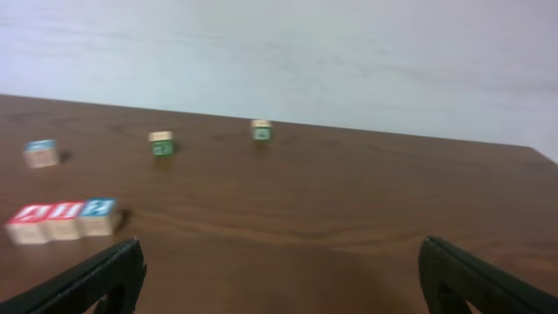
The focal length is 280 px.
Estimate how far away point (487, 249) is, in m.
0.351
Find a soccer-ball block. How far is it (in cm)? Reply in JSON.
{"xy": [99, 218], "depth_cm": 30.3}
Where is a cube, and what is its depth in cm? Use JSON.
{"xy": [159, 138], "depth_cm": 45.5}
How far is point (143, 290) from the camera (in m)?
0.267
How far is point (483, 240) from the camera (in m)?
0.366
